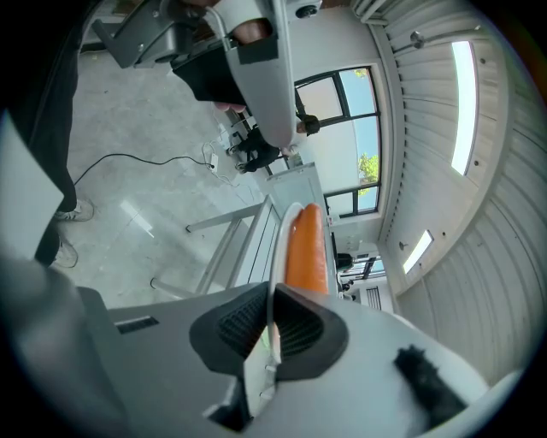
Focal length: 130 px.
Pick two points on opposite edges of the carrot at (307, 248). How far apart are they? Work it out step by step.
Physical span ≈ 3.7 cm
Edges: (289, 248), (324, 248)
Span in the image = 324 − 289 = 35 px
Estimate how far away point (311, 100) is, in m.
1.892
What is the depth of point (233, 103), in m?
0.085
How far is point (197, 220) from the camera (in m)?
1.034
